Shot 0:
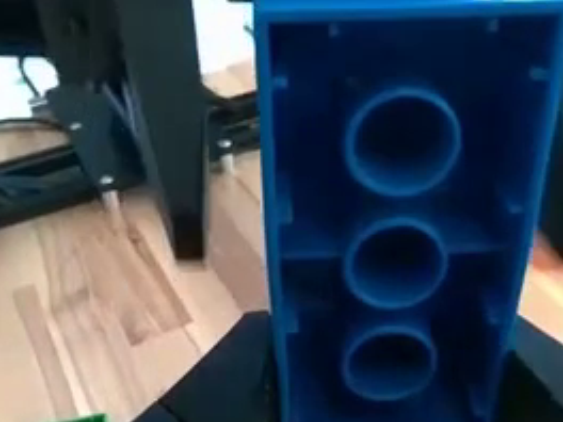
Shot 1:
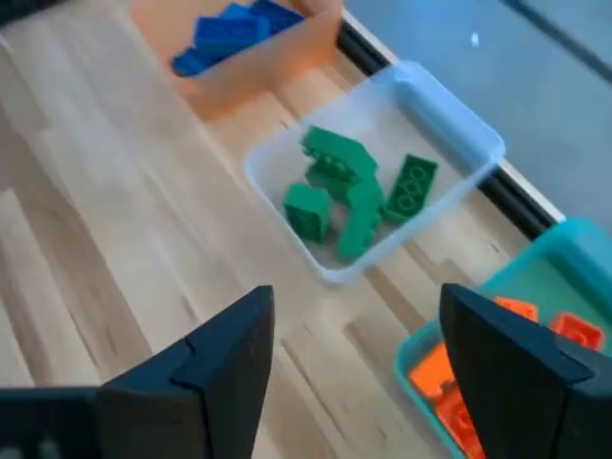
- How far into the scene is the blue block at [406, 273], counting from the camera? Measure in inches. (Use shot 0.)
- Around 3.5 inches
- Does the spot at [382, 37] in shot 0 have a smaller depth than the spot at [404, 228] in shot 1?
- Yes
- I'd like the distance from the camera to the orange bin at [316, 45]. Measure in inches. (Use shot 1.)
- Around 16.8 inches
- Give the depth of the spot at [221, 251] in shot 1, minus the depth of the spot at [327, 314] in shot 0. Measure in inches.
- 10.9 inches
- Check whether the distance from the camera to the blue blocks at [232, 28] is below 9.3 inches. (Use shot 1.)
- No
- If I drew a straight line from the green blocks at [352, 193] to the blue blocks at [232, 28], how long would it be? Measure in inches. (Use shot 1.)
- Around 8.3 inches
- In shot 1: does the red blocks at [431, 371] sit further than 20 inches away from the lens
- No
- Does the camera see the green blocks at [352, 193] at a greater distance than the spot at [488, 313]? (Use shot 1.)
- Yes
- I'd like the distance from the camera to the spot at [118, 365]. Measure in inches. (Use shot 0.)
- Around 17.4 inches
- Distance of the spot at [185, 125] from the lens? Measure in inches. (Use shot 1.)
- Around 16.8 inches
